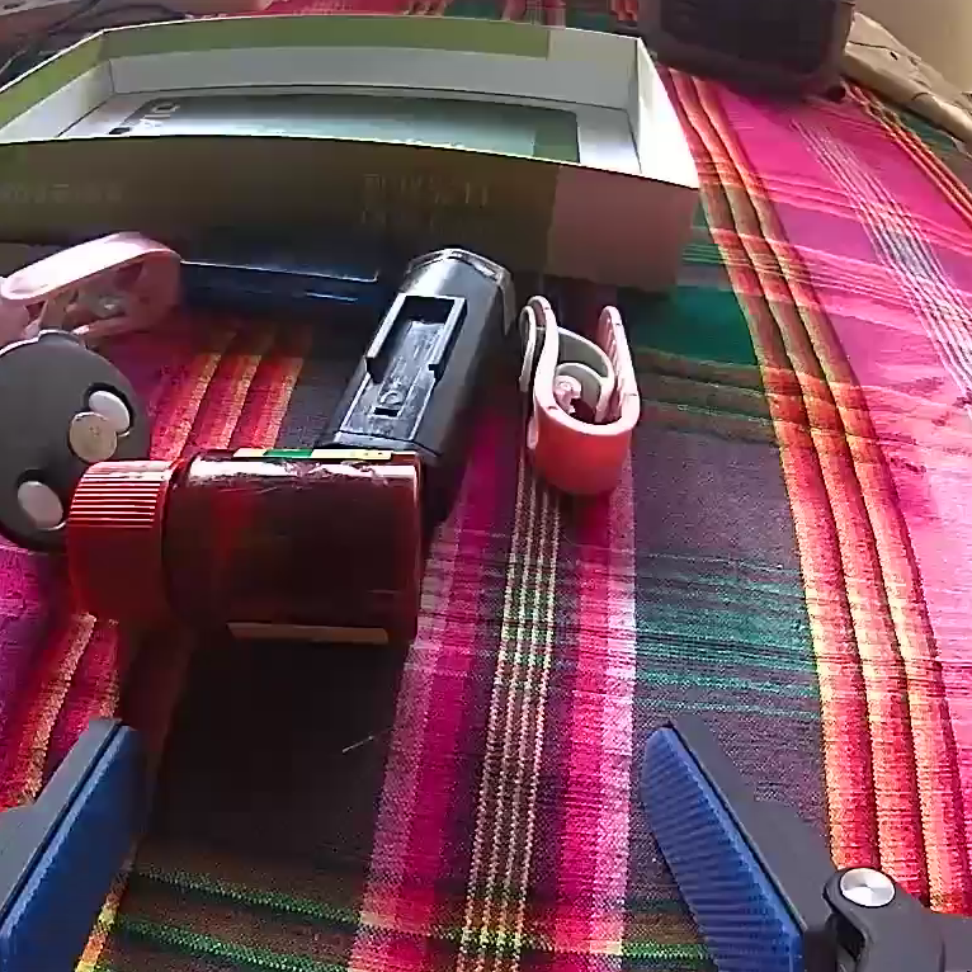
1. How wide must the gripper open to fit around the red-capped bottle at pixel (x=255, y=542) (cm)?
3.0 centimetres
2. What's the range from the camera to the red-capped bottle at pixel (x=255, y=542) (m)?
0.116 metres
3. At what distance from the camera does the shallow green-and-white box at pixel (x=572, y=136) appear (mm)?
269 millimetres
